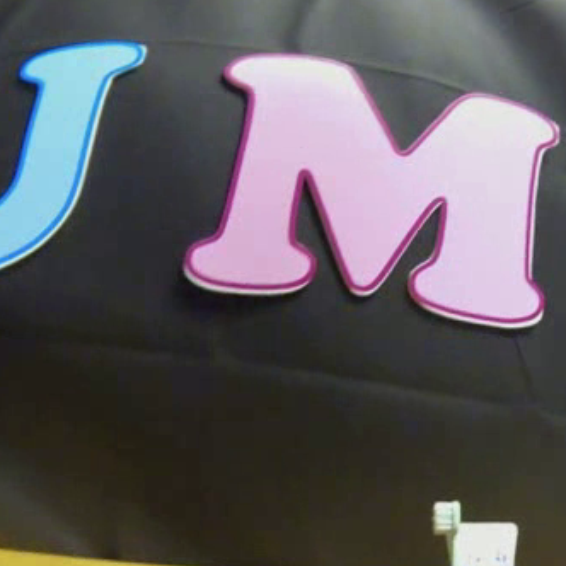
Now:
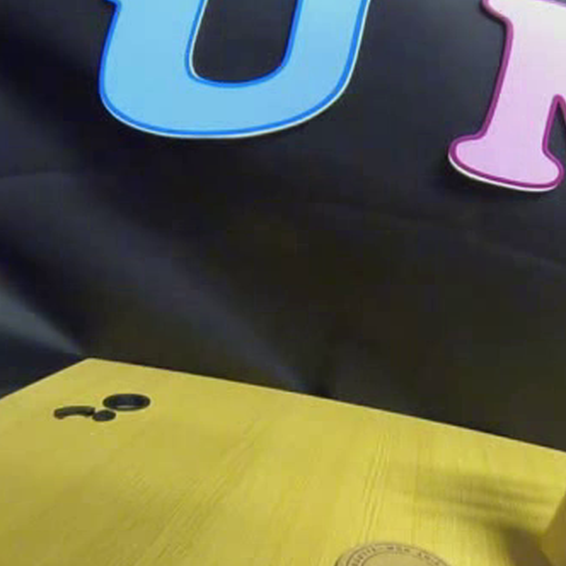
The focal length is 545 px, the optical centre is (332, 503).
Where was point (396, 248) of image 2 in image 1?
[144, 382]
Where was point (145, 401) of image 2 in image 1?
out of view
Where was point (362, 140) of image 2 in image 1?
[95, 263]
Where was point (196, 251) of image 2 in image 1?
out of view
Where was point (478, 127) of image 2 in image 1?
[215, 226]
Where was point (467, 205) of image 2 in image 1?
[214, 322]
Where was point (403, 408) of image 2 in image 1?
[189, 557]
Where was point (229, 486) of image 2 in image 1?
out of view
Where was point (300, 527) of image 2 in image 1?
out of view
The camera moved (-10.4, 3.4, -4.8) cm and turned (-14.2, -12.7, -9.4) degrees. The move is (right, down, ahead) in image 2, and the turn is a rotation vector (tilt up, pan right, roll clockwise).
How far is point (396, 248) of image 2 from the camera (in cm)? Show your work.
Same point in image 1: (144, 382)
Lens distortion: too large to triangulate
Estimated depth ~ 49.9 cm
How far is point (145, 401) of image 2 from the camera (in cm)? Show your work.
Same point in image 1: out of view, so can't triangulate
Estimated depth ~ 53.5 cm
